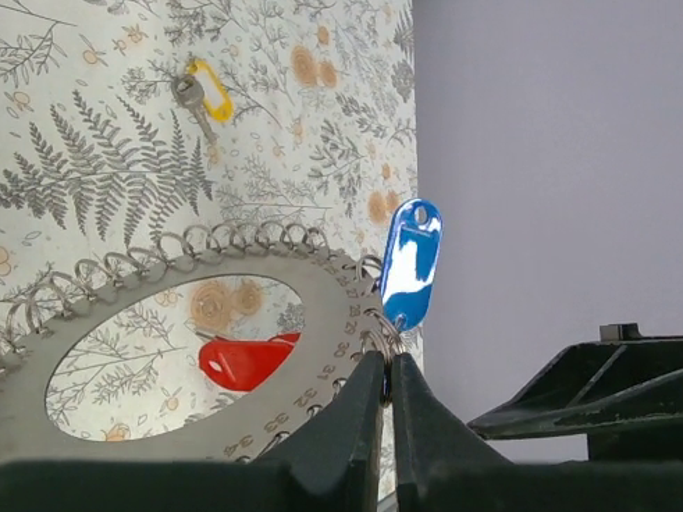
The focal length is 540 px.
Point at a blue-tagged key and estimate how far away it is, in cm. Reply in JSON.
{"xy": [415, 231], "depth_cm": 19.5}
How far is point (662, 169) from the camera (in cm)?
67.4
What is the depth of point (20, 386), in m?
0.190
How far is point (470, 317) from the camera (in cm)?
79.7
